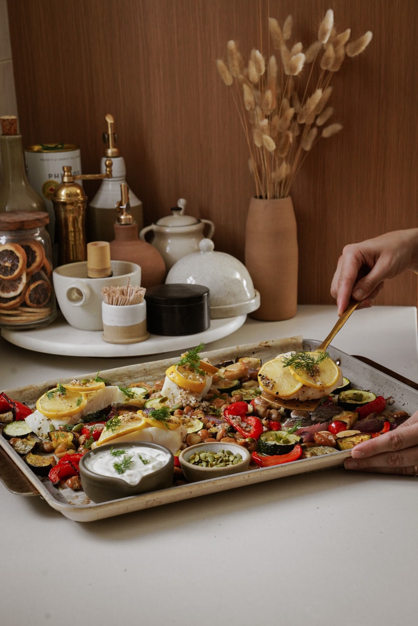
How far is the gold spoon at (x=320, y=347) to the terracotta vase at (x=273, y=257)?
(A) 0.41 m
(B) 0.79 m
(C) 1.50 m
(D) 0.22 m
A
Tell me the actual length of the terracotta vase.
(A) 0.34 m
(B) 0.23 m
B
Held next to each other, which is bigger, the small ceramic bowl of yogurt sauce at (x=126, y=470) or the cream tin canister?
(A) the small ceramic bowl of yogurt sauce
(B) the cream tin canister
B
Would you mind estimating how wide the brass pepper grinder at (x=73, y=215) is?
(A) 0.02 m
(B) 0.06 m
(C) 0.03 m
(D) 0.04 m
B
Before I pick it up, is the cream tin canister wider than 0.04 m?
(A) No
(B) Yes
B
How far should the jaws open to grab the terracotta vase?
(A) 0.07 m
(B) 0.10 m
B
